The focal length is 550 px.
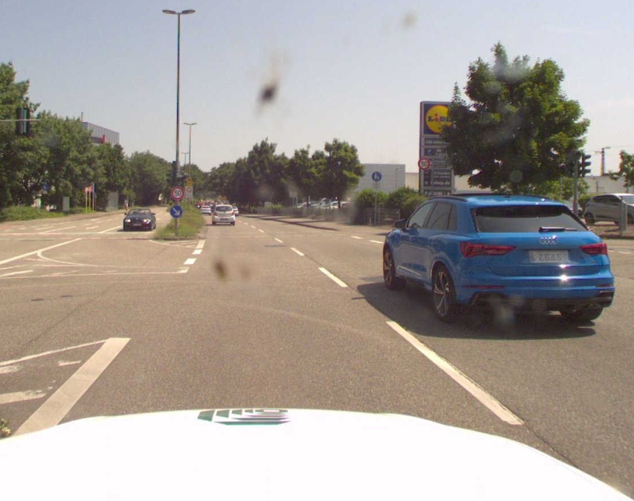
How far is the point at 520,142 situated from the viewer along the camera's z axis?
2484 cm

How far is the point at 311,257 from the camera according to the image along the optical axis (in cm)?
1515

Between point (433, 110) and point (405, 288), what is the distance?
27.4m

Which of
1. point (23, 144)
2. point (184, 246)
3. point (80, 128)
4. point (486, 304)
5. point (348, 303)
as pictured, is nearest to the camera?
point (486, 304)

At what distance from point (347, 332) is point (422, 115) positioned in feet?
99.5

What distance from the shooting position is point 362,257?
15.1 meters

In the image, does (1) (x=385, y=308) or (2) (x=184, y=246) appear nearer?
(1) (x=385, y=308)

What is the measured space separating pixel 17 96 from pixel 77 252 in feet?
123

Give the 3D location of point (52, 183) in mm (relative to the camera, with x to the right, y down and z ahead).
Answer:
(-33481, -8187, 64888)

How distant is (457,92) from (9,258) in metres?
21.9

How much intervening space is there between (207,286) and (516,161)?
1884 centimetres

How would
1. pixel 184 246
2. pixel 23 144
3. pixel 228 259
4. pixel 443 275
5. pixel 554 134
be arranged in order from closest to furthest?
pixel 443 275, pixel 228 259, pixel 184 246, pixel 554 134, pixel 23 144

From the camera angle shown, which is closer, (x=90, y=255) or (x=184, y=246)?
(x=90, y=255)

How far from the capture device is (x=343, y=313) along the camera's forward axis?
7.54 metres

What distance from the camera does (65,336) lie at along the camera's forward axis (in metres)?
6.11

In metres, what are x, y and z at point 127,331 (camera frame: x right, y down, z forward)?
(-2.28, 0.95, 6.43)

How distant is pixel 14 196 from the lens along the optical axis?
57.6 m

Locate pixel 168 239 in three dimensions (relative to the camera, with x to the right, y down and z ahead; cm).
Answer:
(-652, -44, 2337)

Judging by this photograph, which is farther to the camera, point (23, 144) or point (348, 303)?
point (23, 144)

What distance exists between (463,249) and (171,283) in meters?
5.69

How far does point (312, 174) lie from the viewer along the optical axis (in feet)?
183

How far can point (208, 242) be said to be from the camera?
2170 cm

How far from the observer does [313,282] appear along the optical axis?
1049 centimetres
